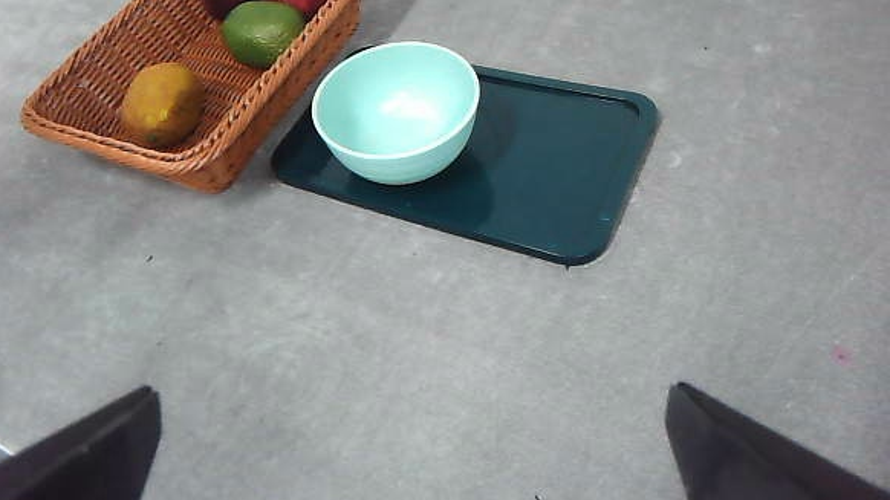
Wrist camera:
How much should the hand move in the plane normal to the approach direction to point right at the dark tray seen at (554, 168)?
Go 101 mm right and 58 mm down.
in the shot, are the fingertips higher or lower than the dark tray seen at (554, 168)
In the shot, the fingertips appear lower than the dark tray seen at (554, 168).
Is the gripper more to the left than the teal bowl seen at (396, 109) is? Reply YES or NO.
NO.
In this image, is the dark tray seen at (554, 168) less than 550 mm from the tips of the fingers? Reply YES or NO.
YES.
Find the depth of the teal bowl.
Its depth is about 535 mm.
